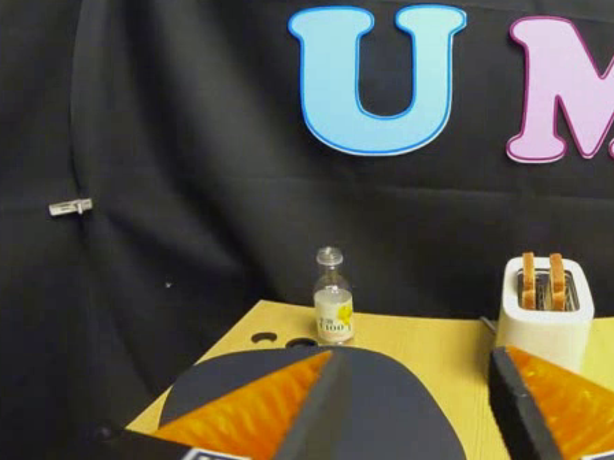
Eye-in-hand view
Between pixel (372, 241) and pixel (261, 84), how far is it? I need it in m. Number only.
0.420
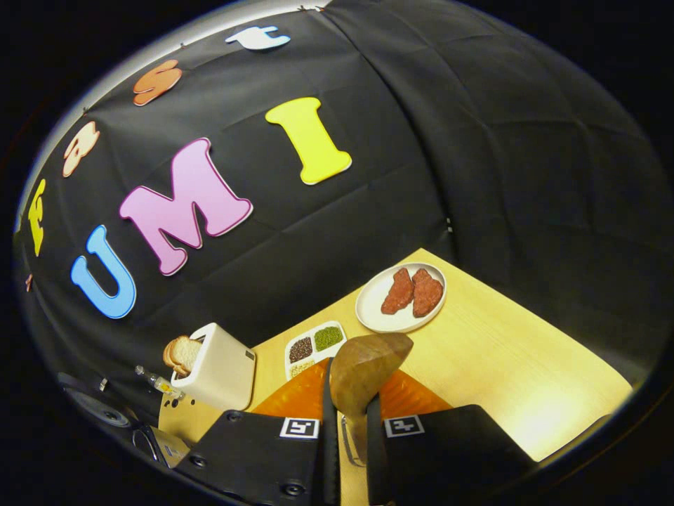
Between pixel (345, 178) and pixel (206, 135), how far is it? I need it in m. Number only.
0.463
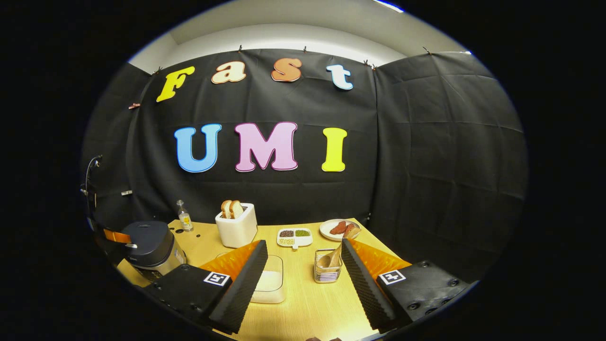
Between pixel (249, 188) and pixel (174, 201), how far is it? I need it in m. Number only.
0.557
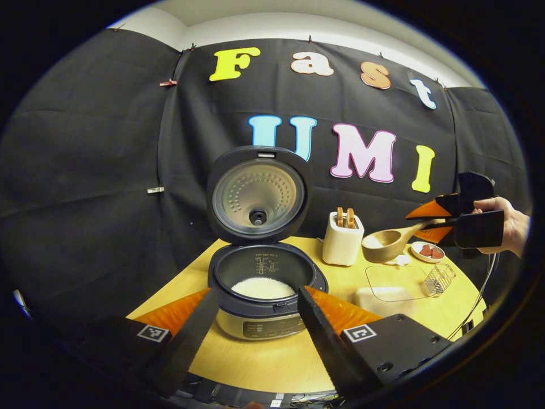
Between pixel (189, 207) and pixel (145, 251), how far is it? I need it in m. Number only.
0.389
